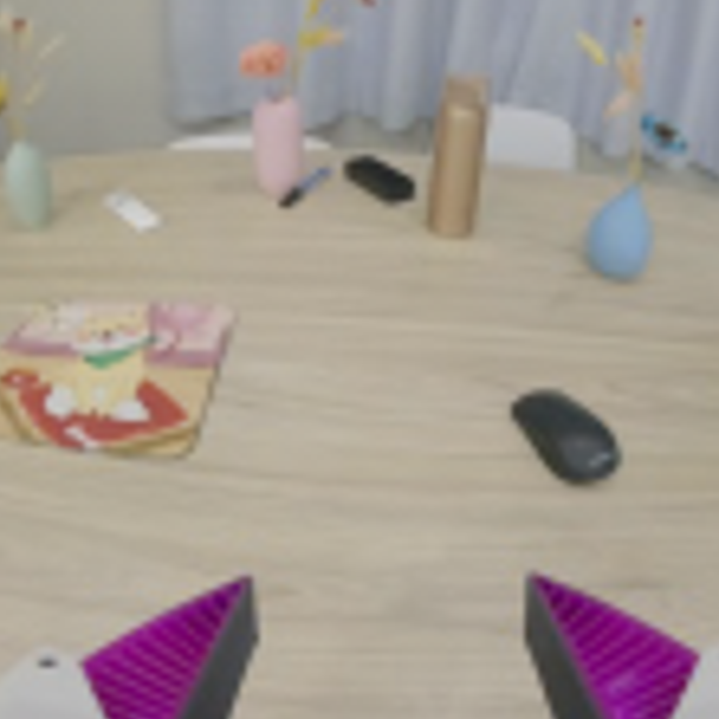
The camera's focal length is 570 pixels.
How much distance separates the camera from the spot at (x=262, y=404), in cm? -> 48.6 cm
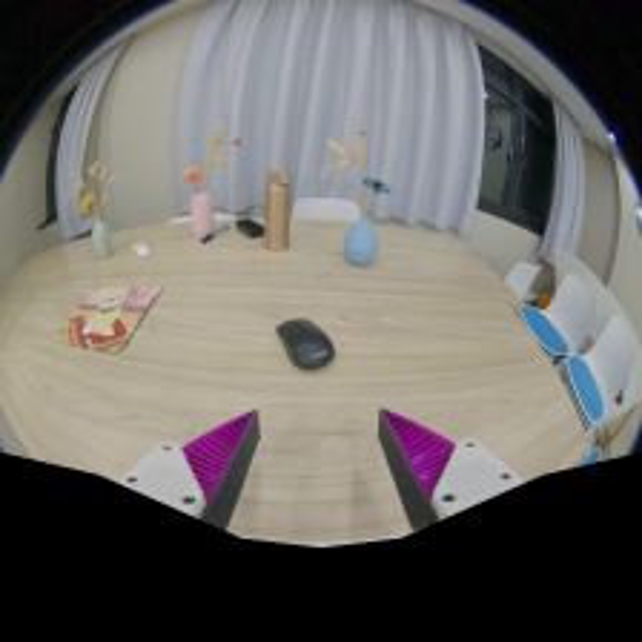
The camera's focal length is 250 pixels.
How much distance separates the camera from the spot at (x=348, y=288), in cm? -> 52.8 cm
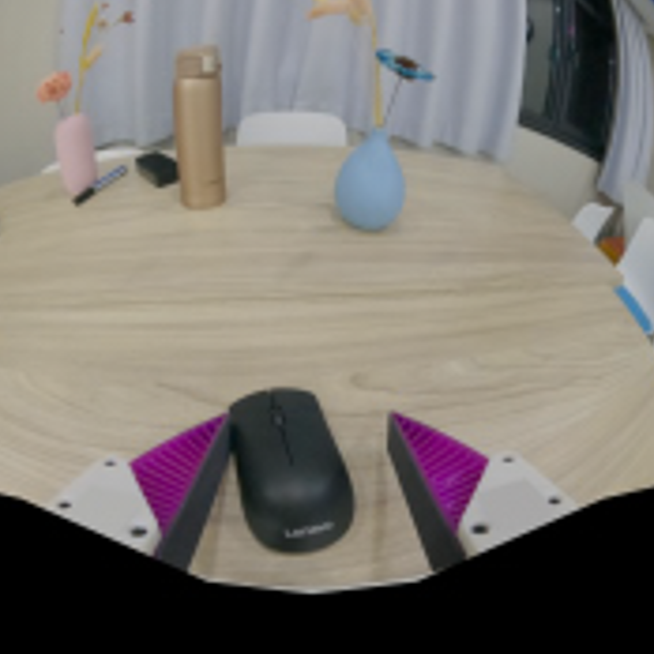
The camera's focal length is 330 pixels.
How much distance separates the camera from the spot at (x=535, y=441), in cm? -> 21.0 cm
